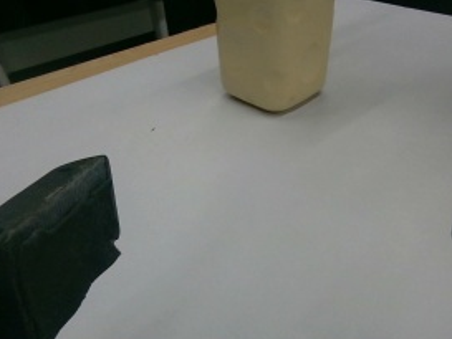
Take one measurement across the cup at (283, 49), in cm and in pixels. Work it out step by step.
Physical span ≈ 9.6 cm
Opposite edges: (219, 49), (328, 49)
Span in pixels = 328 - 219 = 109 px
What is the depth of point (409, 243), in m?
0.213
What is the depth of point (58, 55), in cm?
152.6
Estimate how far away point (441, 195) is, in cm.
24.4
